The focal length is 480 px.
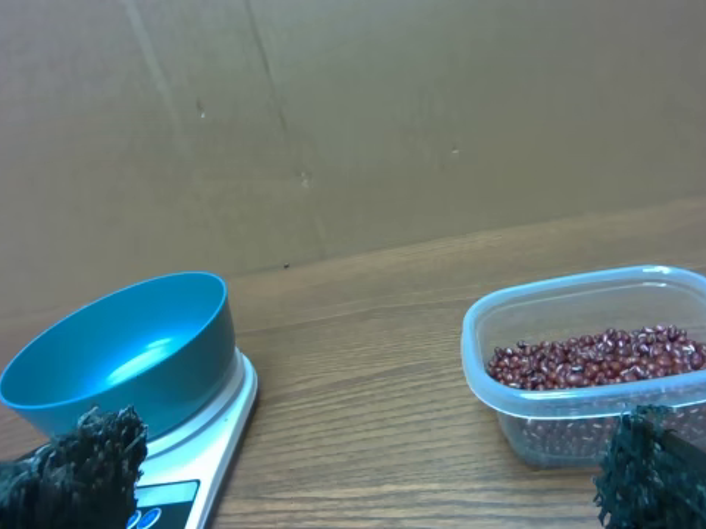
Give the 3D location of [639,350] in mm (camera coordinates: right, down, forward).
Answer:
(182, 55, 292)

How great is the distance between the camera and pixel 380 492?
0.30 metres

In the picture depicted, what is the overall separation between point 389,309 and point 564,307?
0.20m

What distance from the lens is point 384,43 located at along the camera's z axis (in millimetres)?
519

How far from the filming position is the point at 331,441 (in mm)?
353

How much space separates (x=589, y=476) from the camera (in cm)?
26.9

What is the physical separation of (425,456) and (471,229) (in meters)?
0.35

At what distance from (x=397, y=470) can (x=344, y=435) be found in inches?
2.17

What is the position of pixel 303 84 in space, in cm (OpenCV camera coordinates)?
(-5.6, -20.7, 55.2)

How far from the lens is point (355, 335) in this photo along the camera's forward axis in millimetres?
468

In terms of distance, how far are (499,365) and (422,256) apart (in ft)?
0.90

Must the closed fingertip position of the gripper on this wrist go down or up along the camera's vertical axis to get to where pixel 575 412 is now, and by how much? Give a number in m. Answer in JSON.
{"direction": "down", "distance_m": 0.040}

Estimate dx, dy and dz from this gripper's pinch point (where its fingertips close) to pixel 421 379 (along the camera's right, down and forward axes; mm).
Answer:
(51, 59, 290)

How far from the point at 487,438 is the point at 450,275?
234mm

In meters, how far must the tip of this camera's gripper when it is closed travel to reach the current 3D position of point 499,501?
0.22

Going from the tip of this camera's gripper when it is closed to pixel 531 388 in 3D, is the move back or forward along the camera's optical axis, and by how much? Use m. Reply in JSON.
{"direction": "forward", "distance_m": 0.192}

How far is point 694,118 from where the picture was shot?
502 mm

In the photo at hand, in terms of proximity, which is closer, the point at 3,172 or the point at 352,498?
the point at 352,498

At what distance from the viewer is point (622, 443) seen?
0.288 feet

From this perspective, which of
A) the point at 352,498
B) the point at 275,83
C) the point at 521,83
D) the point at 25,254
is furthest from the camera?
the point at 25,254

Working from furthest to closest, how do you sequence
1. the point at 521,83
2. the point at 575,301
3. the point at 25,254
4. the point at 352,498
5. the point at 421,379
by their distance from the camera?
the point at 25,254, the point at 521,83, the point at 421,379, the point at 575,301, the point at 352,498

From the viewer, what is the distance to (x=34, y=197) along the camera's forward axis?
0.67 metres

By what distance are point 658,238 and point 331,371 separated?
359mm

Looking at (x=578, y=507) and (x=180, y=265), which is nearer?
(x=578, y=507)

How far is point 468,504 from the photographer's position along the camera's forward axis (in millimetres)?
277

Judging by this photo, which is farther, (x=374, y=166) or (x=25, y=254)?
(x=25, y=254)

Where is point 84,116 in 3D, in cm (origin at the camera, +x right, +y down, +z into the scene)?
(-33.2, -18.4, 60.8)
